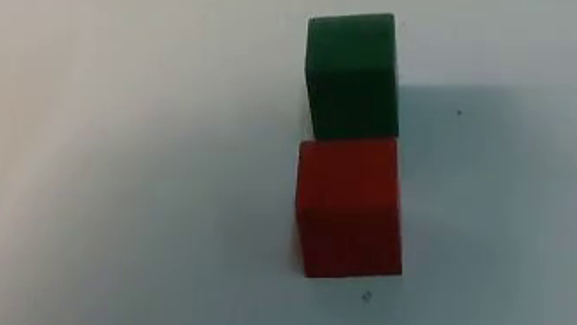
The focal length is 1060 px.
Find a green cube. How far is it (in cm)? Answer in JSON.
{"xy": [350, 55], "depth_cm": 56.9}
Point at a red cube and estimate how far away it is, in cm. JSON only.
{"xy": [350, 226], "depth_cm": 51.4}
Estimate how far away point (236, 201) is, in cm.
59.0
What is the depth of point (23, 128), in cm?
64.9
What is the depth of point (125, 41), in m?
0.703
